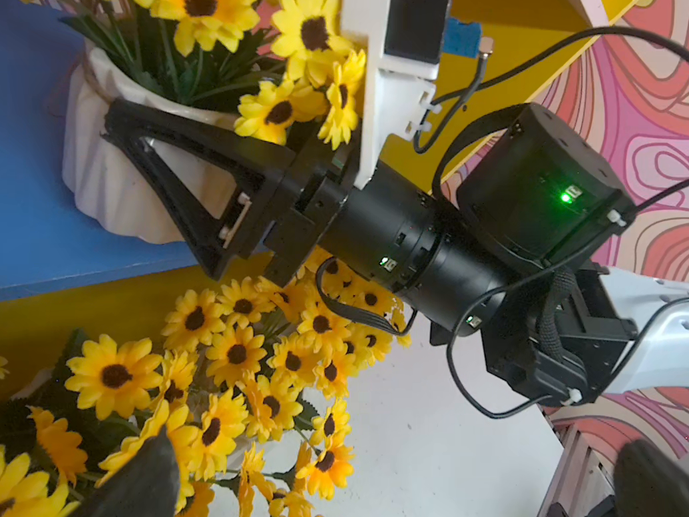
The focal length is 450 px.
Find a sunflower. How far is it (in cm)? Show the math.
Position in the image: (113, 378)
Edges: (110, 413), (116, 343)
Span in pixels = √((116 − 110)² + (413 − 343)²) = 70 px
Actual span ≈ 3.1 cm
Distance = focal length × actual span ÷ span in pixels = 450 × 3.1 ÷ 70 = 19.9 cm
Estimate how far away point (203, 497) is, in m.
0.257
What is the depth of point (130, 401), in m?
0.199
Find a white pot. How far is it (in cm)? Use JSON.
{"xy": [118, 198], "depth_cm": 21.7}
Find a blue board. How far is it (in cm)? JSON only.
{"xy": [15, 242], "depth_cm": 20.9}
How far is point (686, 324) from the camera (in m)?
0.275
